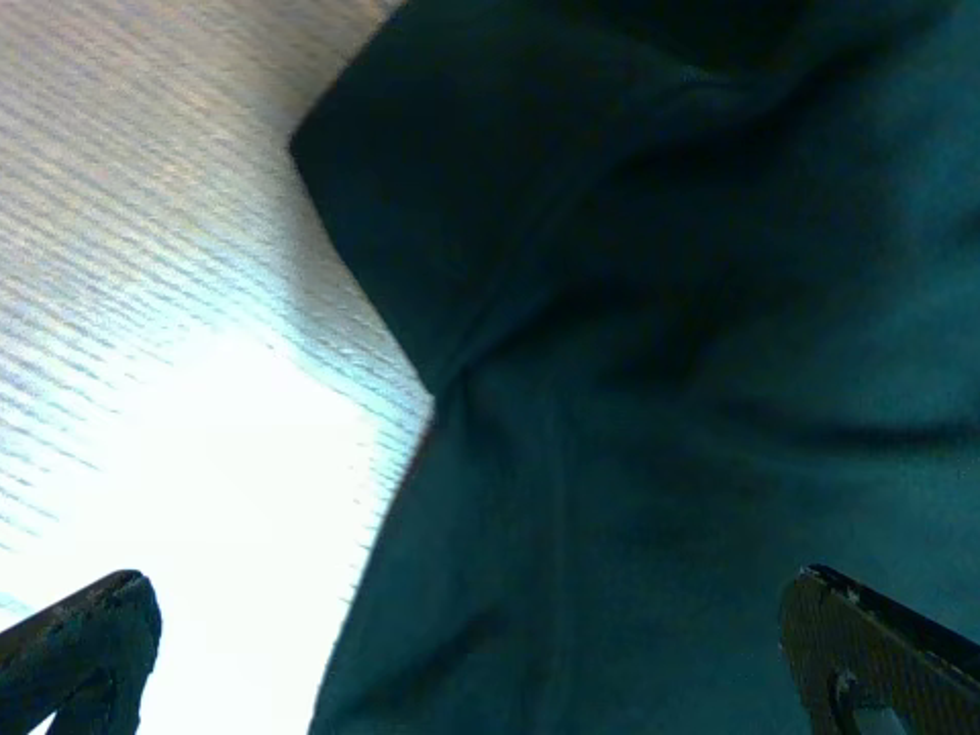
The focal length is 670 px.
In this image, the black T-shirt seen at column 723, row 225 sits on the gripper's right.
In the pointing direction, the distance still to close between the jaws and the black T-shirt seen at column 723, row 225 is 11.7cm.
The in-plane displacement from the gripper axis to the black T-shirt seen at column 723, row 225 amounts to 7.2cm right and 2.6cm up.
